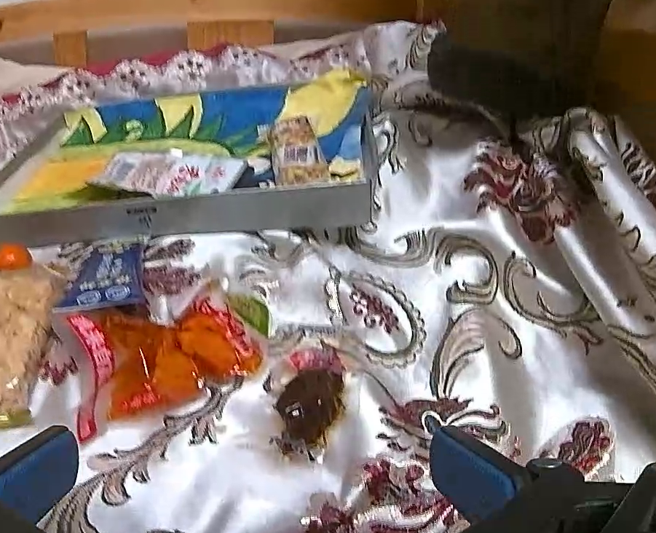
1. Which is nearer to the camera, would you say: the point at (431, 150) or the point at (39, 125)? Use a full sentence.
Checking the point at (431, 150) against the point at (39, 125), the one with less depth is the point at (431, 150).
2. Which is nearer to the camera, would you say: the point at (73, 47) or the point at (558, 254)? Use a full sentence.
Checking the point at (73, 47) against the point at (558, 254), the one with less depth is the point at (558, 254).
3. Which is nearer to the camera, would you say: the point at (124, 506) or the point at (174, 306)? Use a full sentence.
Checking the point at (124, 506) against the point at (174, 306), the one with less depth is the point at (124, 506).
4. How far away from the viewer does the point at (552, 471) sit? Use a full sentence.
Measured from the camera, the point at (552, 471) is 3.4 inches away.
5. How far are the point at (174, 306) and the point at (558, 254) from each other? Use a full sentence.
From the point at (174, 306) to the point at (558, 254) it is 9.5 inches.
